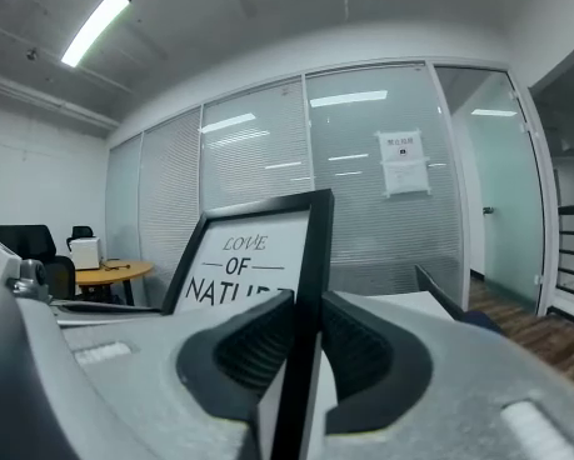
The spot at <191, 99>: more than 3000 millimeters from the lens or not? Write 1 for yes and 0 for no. 0
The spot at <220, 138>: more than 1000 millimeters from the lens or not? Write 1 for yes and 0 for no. 1
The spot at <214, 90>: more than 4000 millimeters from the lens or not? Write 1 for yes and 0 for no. 0
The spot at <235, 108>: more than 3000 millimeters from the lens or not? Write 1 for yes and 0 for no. 0
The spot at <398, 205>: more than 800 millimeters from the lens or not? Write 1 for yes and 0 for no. 1
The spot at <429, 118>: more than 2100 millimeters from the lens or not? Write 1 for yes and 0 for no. 0
